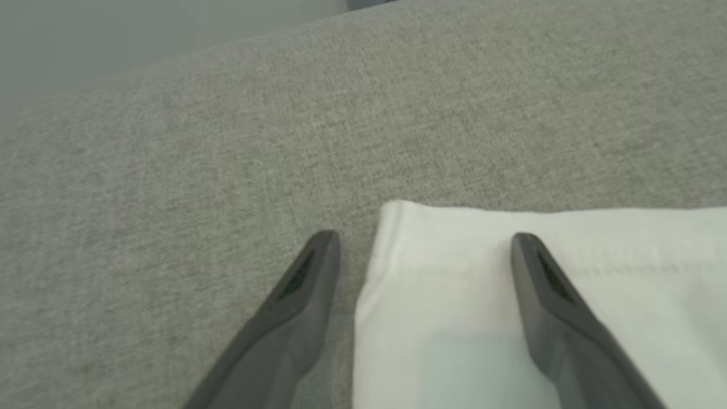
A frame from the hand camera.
1. How far from the camera would you say the spot at (318,113) is? Give it in inches.
~5.0 inches
2. How far from the camera would you say the spot at (619,196) is? Give it in inches.
~3.9 inches
3. How far from the camera would you say the spot at (207,165) is? Give it in inches.
~4.8 inches
4. How far from the camera would you say the spot at (302,234) is? Give it in inches.
~4.2 inches
5. How far from the camera would you say the spot at (711,38) is? Give it in inches.
~4.8 inches
6. How far from the camera would you say the spot at (128,132) is? Give it in inches.
~5.3 inches
7. What's the camera's distance to the spot at (414,369)? Give it in inches.
~3.4 inches
8. Judging from the image, how far is the spot at (318,113) from the spot at (128,132)? Give it in inches.
~2.3 inches
